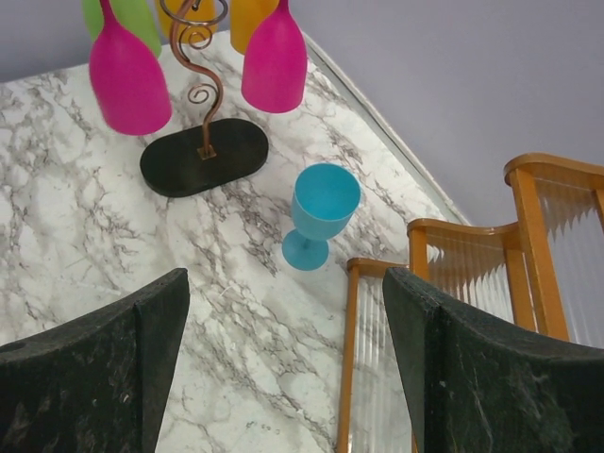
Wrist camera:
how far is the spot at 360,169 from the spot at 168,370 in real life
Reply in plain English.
About 60.6 centimetres apart.
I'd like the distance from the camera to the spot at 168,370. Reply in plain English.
Estimated at 12.3 centimetres.
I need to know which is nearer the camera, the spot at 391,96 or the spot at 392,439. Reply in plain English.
Pretty sure it's the spot at 392,439.
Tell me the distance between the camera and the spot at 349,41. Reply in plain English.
It's 75.6 centimetres away.
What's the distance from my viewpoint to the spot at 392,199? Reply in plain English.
The depth is 66.7 centimetres.
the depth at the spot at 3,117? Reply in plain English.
Approximately 62.0 centimetres.
